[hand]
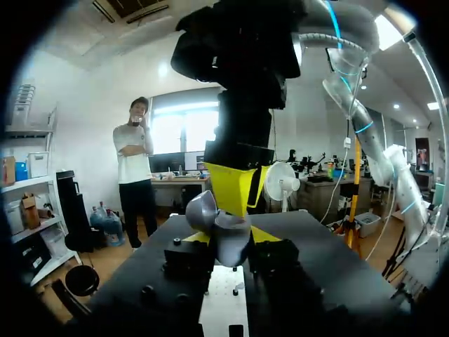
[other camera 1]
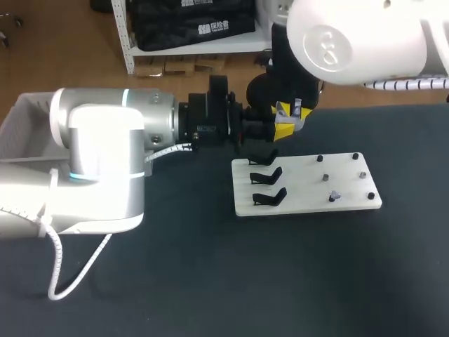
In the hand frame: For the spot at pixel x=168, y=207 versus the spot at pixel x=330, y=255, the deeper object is the spot at pixel x=168, y=207.
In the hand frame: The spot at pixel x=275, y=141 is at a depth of 2.77 metres.
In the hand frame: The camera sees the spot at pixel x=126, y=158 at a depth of 1.08 metres.
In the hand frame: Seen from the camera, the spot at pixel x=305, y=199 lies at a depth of 1.55 metres.
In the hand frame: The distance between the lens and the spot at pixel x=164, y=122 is 2.97 metres.
